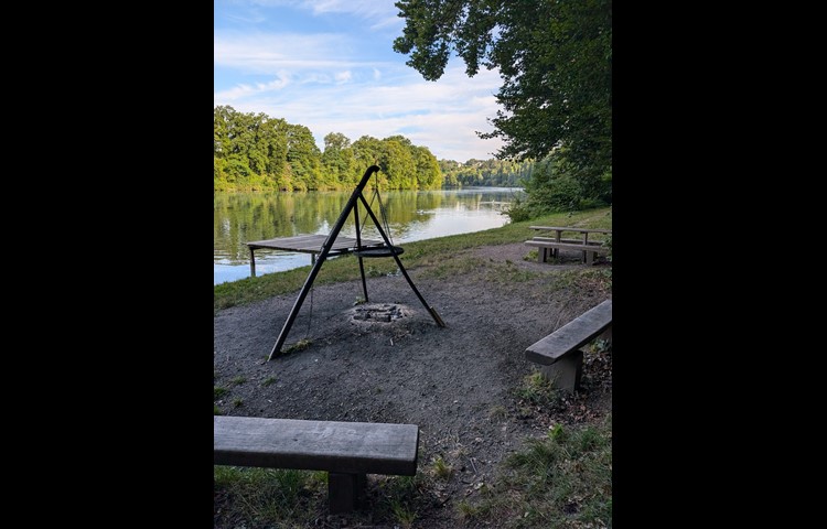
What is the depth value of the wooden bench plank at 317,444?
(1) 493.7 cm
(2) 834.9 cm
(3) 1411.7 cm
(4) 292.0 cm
4
